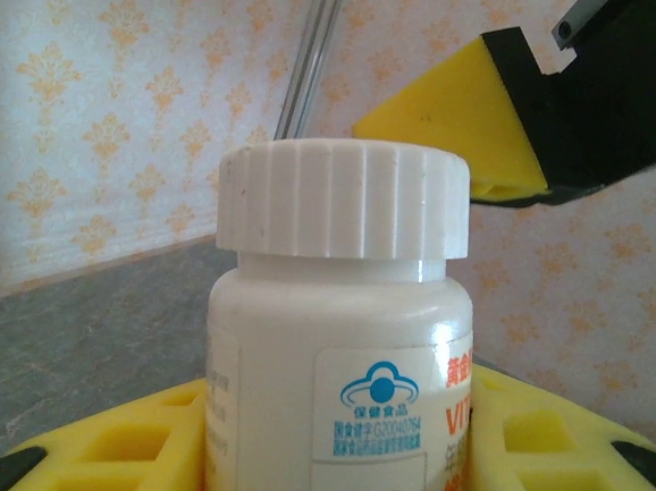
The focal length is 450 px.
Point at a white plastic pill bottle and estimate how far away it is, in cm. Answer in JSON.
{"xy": [337, 339], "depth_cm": 5.4}
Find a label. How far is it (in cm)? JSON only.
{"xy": [383, 407], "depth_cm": 5.5}
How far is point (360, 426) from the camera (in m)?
0.054
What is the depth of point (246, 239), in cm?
6.0
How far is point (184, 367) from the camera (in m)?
0.435
